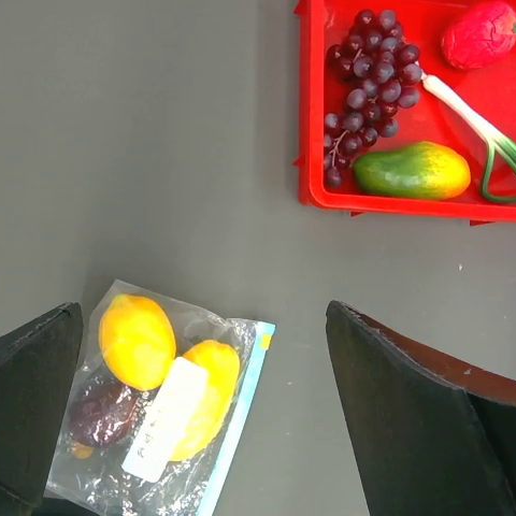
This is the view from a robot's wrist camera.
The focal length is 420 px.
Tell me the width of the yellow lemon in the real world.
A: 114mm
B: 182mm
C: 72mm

C

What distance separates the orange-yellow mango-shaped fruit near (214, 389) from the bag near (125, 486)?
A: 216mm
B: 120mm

B

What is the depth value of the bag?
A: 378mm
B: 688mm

A

